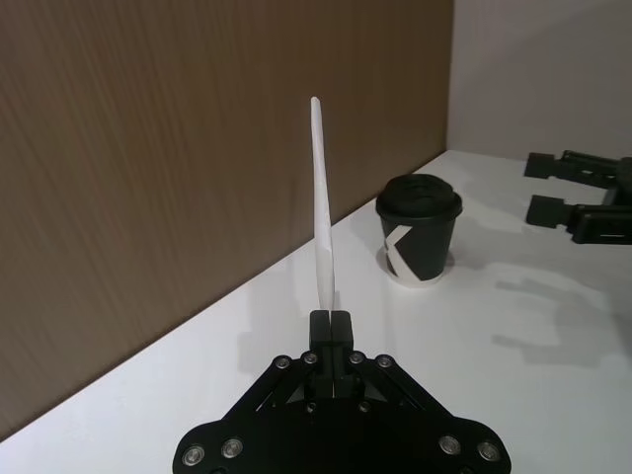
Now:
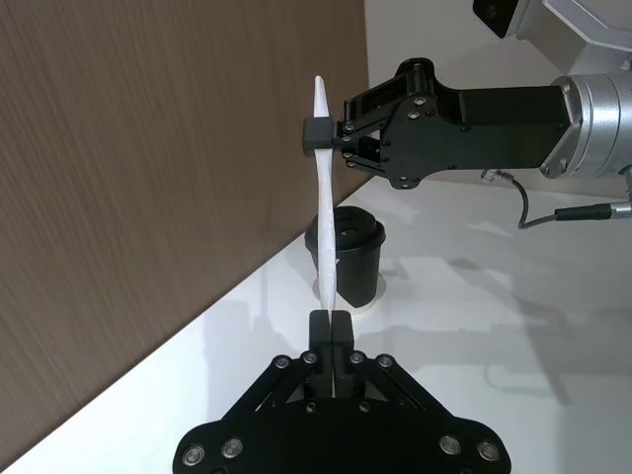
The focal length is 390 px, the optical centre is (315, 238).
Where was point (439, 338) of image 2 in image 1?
[510, 321]
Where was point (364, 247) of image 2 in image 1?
[438, 217]
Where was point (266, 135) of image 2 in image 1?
[341, 96]
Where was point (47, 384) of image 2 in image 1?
[121, 319]
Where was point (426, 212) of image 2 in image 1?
[501, 191]
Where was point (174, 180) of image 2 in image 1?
[248, 134]
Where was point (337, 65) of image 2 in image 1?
[420, 27]
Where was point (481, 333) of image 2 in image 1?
[558, 321]
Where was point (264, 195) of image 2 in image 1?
[333, 158]
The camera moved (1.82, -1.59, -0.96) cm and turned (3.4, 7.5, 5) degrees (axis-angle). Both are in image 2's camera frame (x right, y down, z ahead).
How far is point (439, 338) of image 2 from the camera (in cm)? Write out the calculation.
Match in image 1: (510, 321)
Lens distortion: small
With the camera's turn undone = (510, 321) rotated by (-3.4, -7.5, -5) degrees = (459, 326)
Parallax in x = 459 − 439 = 20 px
Pixels from centre = 459 − 315 = 144 px
Depth = (focal length × move right − pixels from centre × move ahead) / parallax = (390 × 1.82 − 144 × (-0.96)) / 20 = (709.8 − (-138.24)) / 20 = 848.04 / 20 = 42.4 cm
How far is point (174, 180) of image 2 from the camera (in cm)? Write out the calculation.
Match in image 1: (248, 134)
Lens distortion: small
With the camera's turn undone = (248, 134) rotated by (-3.4, -7.5, -5) degrees = (187, 164)
Parallax in y = 164 − 180 = -16 px
Pixels from centre = 164 − 238 = -74 px
Depth = (focal length × move down − pixels from centre × move ahead) / parallax = (390 × (-1.59) − (-74) × (-0.96)) / (-16) = (-620.1 − 71.04) / (-16) = -691.14 / (-16) = 43.2 cm
